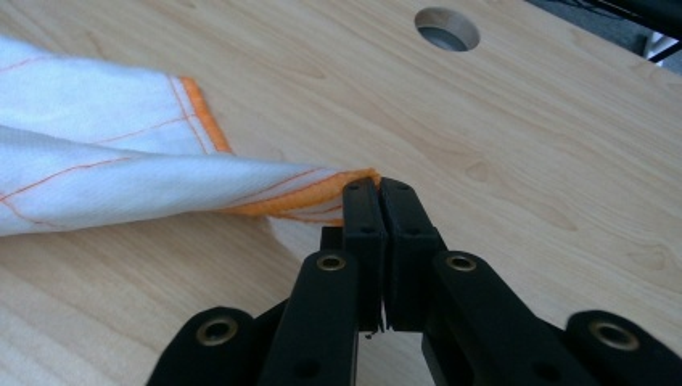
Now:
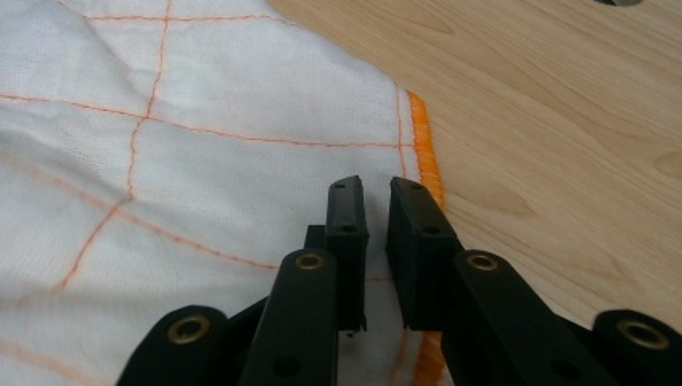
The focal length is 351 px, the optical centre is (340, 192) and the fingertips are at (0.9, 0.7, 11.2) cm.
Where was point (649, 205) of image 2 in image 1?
[457, 202]
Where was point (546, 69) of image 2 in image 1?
[394, 104]
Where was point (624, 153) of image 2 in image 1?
[445, 165]
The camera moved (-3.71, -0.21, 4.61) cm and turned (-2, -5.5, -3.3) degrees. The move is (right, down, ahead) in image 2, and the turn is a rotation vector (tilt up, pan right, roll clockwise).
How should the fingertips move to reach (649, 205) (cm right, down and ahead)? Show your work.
In image 1: (457, 202)
Lens distortion: small
Without the rotation = (457, 202) rotated by (2, 5.5, 3.3) degrees = (495, 198)
Parallax in x = 495 − 649 = -154 px
Pixels from centre = 495 − 340 = 155 px
Depth = (focal length × move right − pixels from centre × move ahead) / parallax = (351 × (-3.71) − 155 × 4.61) / (-154) = (-1302.21 − 714.55) / (-154) = -2016.76 / (-154) = 13.1 cm
Right of the camera ≈ 11.7 cm
Down from the camera ≈ 0.5 cm
From the fingertips = (right, down, depth) − fingertips = (11.7, 0.5, 13.1) − (0.9, 0.7, 11.2) = (10.8, -0.2, 1.9) cm
Between the fingers? no
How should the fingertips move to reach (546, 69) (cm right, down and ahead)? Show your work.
In image 1: (394, 104)
Lens distortion: small
Without the rotation = (394, 104) rotated by (2, 5.5, 3.3) degrees = (435, 93)
Parallax in x = 435 − 546 = -111 px
Pixels from centre = 435 − 340 = 95 px
Depth = (focal length × move right − pixels from centre × move ahead) / parallax = (351 × (-3.71) − 95 × 4.61) / (-111) = (-1302.21 − 437.95) / (-111) = -1740.16 / (-111) = 15.7 cm
Right of the camera = (x − centre x) × depth / focal length = (546 − 340) × 15.7 / 351 = 9.2 cm
Down from the camera = (y − centre y) × depth / focal length = (69 − 192) × 15.7 / 351 = -5.5 cm
From the fingertips = (right, down, depth) − fingertips = (9.2, -5.5, 15.7) − (0.9, 0.7, 11.2) = (8.3, -6.2, 4.5) cm
Between the fingers? no
